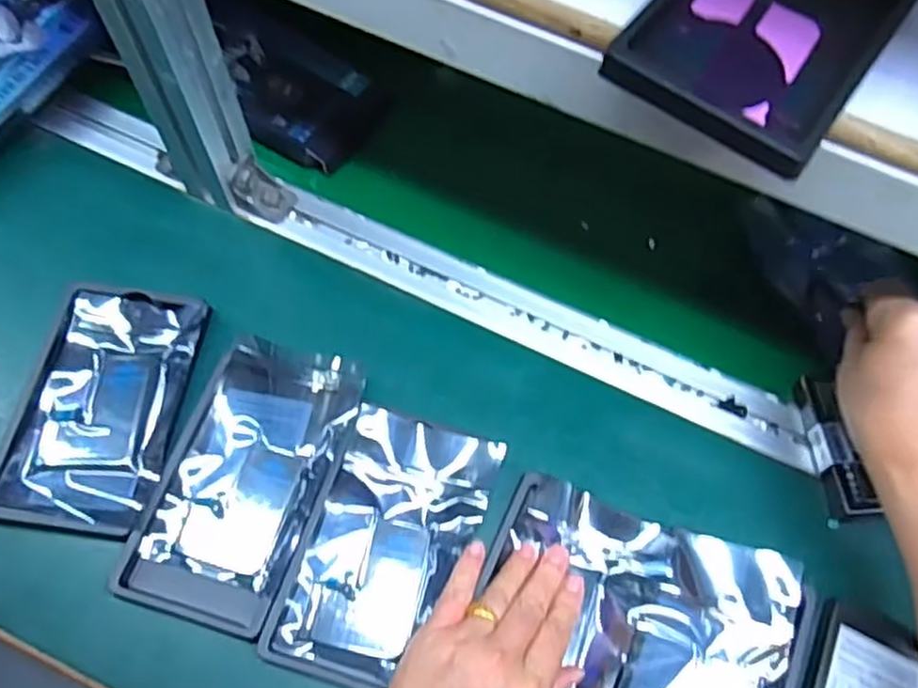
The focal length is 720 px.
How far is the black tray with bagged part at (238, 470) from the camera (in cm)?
43.9
